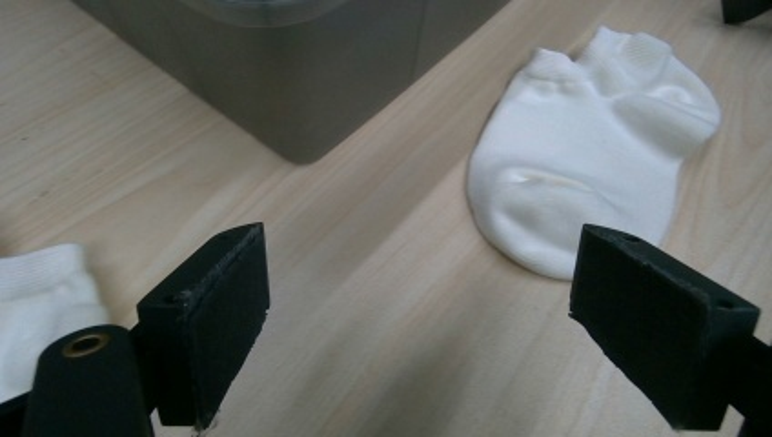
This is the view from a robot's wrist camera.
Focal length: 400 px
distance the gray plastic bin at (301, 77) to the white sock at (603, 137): 5.5in
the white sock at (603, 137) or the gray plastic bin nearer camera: the gray plastic bin
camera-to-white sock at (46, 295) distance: 4.9in
